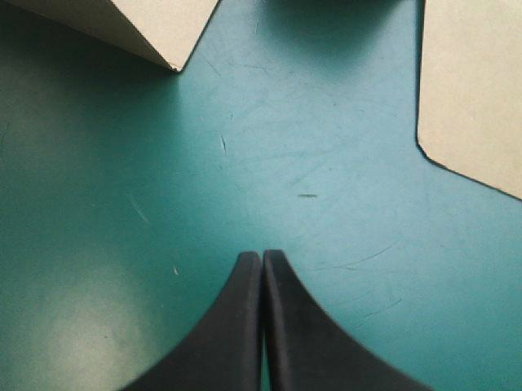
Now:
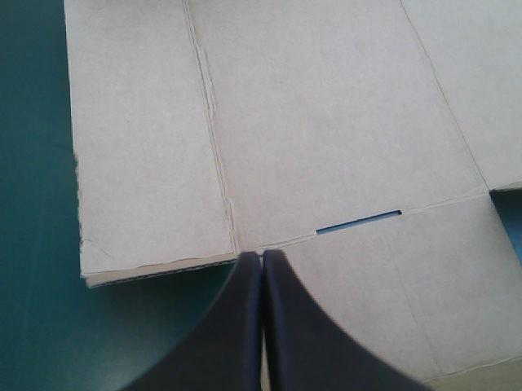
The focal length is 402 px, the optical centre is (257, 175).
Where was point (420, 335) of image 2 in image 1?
[397, 285]
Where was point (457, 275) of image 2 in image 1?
[446, 210]
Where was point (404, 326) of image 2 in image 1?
[377, 275]
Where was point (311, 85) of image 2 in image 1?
out of view
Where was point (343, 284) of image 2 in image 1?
[301, 225]
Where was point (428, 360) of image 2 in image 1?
[406, 316]
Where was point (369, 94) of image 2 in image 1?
out of view
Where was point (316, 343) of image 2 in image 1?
on the gripper
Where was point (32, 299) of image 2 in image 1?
out of view
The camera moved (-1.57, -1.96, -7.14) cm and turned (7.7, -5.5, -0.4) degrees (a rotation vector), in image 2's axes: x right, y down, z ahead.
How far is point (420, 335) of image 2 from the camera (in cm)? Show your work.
Same point in image 1: (397, 285)
Lens distortion: small
With the camera's turn undone = (397, 285) rotated by (-7.7, 5.5, 0.4) degrees = (449, 353)
Disparity in x = 449 − 420 = 29 px
Pixels from centre = 449 − 257 = 192 px
Depth = (focal length × move right − pixels from centre × move ahead) / disparity = (402 × (-1.57) − 192 × (-7.14)) / 29 = (-631.14 − (-1370.88)) / 29 = 739.74 / 29 = 25.5 cm
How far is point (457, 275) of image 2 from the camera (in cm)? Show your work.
Same point in image 1: (446, 210)
Lens distortion: small
With the camera's turn undone = (446, 210) rotated by (-7.7, 5.5, 0.4) degrees = (500, 270)
Disparity in x = 500 − 457 = 43 px
Pixels from centre = 500 − 257 = 243 px
Depth = (focal length × move right − pixels from centre × move ahead) / disparity = (402 × (-1.57) − 243 × (-7.14)) / 43 = (-631.14 − (-1735.02)) / 43 = 1103.88 / 43 = 25.7 cm
